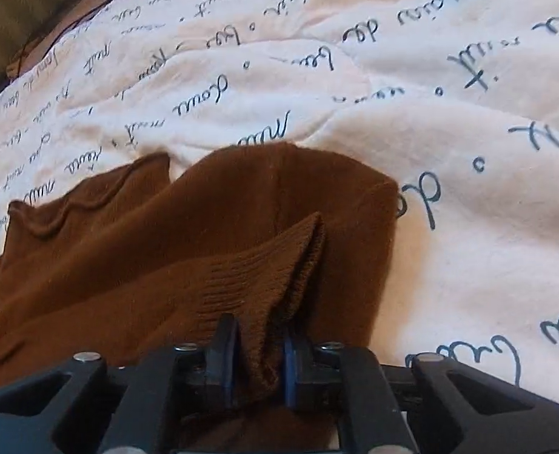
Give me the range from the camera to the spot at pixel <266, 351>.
13.1cm.
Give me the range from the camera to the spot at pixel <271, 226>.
18.5cm.
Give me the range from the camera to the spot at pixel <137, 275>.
22.0cm.
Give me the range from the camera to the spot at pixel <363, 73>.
21.2cm.
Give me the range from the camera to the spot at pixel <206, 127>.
26.4cm.
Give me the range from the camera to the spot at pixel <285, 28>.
27.1cm.
